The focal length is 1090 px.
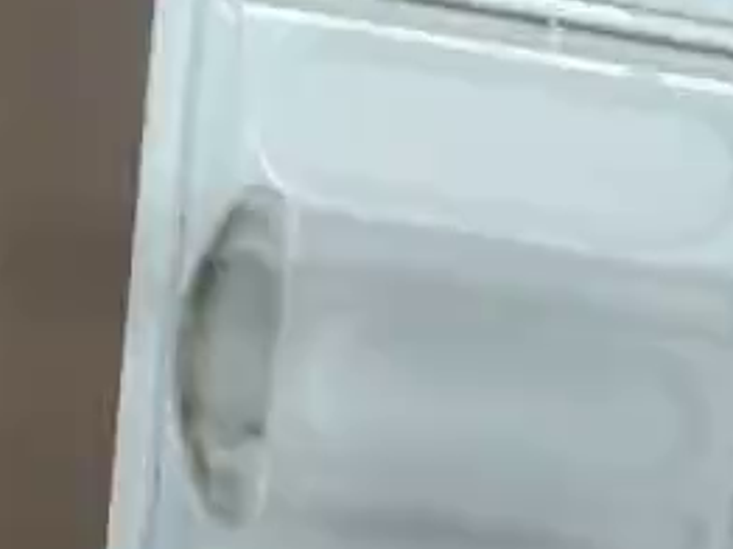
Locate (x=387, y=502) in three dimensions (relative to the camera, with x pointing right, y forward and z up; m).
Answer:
(0.008, 0.379, -0.081)

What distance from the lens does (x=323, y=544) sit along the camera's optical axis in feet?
1.268

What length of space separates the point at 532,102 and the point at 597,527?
0.147 m

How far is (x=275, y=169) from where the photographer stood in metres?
0.365

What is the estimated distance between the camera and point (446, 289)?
1.191 feet

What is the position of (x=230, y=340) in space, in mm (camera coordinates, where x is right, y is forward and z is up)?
(-46, 381, -23)

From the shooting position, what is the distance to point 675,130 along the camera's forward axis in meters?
0.345

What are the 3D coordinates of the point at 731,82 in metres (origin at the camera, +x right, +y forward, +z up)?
(0.116, 0.338, 0.061)

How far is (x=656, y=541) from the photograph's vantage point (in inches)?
14.40

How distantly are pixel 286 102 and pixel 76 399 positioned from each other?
0.139m

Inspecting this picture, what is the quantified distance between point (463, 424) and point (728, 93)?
5.49 inches

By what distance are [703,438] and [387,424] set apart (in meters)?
0.109

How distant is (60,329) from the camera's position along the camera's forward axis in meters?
0.407

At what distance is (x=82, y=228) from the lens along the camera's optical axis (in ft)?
1.315

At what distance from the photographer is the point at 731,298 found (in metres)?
0.351

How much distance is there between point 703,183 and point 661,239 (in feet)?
0.074

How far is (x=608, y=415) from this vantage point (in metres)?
0.362

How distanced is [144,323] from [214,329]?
0.081 feet
